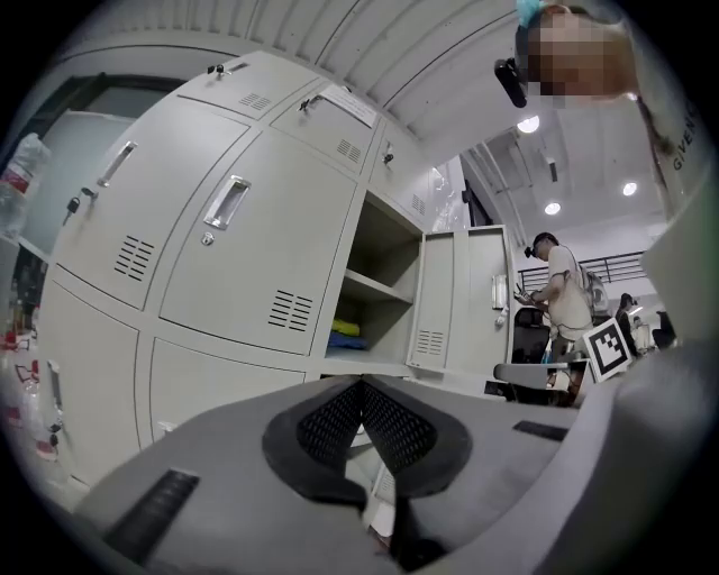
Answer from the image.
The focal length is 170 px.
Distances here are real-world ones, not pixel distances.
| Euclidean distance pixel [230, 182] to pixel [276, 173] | 9.3 centimeters |
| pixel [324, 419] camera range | 6.8 centimeters |
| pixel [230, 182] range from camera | 23.6 centimeters |
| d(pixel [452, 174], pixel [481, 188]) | 256.8 centimeters |
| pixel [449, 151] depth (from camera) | 121.9 centimeters |
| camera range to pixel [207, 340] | 20.3 centimeters |
